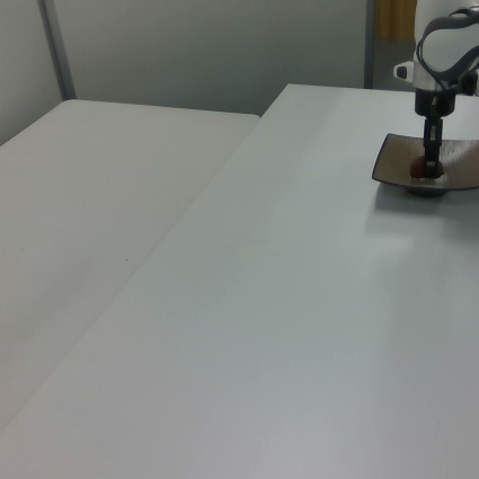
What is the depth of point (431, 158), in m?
1.34
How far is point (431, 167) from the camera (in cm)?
136.8
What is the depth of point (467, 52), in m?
1.09
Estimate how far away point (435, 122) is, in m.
1.31
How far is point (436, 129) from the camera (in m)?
1.31
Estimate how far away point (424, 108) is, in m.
1.30
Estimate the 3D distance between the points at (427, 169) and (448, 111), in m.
0.13
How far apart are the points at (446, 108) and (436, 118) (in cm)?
2.6
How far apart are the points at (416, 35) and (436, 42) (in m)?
0.14
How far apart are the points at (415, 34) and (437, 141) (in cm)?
19.9
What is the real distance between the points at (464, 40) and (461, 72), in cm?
5.7
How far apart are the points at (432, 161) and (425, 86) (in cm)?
15.8
